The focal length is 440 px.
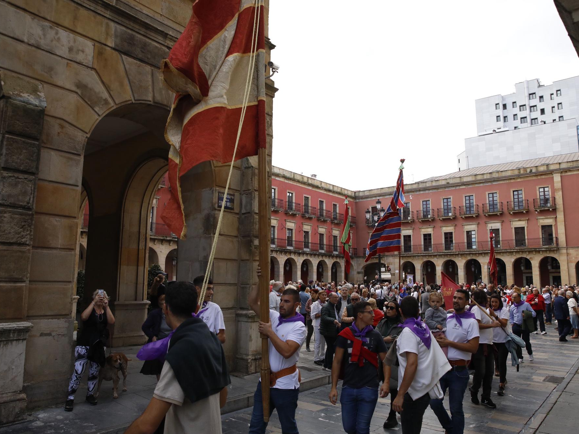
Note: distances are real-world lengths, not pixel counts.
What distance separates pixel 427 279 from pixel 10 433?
42.1m

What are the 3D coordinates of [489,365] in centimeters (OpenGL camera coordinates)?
(288, -214, -629)

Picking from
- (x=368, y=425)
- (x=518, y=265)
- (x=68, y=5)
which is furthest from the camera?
(x=518, y=265)

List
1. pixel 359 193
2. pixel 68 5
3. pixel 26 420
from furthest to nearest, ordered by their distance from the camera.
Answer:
pixel 359 193 > pixel 68 5 > pixel 26 420

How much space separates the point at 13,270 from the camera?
4.79 meters

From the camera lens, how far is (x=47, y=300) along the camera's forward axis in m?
5.24

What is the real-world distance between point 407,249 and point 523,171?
1253cm

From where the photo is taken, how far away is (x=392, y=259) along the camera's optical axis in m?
41.9

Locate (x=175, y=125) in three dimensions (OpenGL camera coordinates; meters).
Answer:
(-1.20, 0.96, -4.66)

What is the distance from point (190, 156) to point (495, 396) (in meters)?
5.96

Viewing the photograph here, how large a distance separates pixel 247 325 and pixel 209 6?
4763 millimetres

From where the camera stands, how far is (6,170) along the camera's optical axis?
15.7 feet

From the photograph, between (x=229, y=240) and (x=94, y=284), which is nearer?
(x=229, y=240)

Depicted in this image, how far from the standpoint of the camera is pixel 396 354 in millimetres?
4060

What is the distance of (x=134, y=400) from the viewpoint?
5651 millimetres

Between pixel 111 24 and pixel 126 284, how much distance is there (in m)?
5.47

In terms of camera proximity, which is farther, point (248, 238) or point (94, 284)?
point (94, 284)

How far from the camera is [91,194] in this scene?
34.0ft

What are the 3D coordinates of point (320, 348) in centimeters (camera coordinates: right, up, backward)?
(64, -268, -895)

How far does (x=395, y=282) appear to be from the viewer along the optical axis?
4036cm

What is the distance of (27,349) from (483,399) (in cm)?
602

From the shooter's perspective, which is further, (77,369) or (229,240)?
(229,240)

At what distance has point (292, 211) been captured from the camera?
39.8 m
